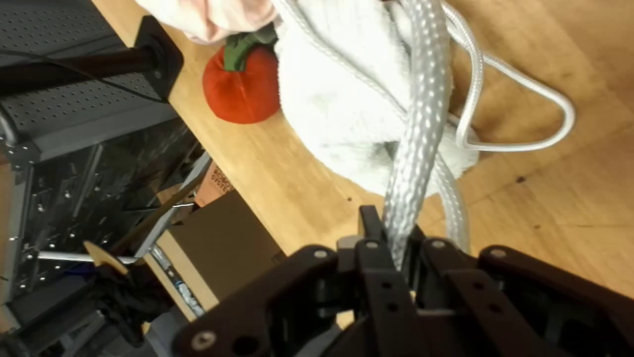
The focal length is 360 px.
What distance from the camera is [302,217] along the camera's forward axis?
44.2 centimetres

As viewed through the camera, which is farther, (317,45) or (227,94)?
(227,94)

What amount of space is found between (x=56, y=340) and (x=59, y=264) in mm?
460

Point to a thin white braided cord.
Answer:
(421, 104)

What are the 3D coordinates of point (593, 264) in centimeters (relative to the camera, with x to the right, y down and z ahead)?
(21.3, 6.5, 28.2)

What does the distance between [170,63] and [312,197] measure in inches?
9.67

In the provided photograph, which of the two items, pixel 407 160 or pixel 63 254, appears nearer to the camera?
pixel 407 160

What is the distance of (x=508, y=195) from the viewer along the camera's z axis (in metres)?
0.297

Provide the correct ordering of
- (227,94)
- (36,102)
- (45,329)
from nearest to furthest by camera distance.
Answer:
(227,94) < (36,102) < (45,329)

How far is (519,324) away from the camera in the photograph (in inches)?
3.23

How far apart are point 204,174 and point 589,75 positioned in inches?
64.54

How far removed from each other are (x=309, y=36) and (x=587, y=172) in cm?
22.1

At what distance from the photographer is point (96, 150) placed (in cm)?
109.0

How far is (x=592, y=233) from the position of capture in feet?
0.897

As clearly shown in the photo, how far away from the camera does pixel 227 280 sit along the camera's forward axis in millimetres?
844

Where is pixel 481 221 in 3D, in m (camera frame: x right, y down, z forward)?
(0.142, 0.036, 0.318)

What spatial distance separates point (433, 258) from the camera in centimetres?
12.1

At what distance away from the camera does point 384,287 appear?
96 millimetres
